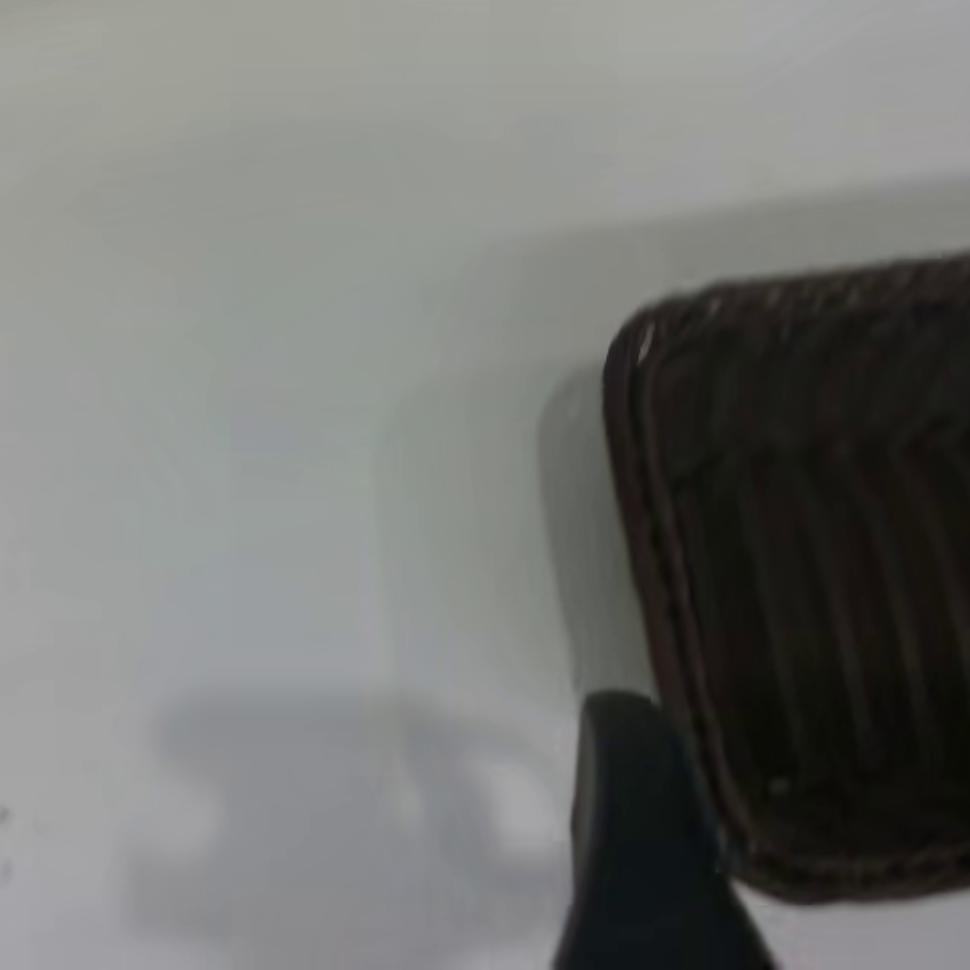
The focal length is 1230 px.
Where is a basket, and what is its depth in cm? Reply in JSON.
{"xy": [823, 585], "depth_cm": 47.5}
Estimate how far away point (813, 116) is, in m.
0.54
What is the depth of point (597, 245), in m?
0.52
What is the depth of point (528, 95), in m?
0.54
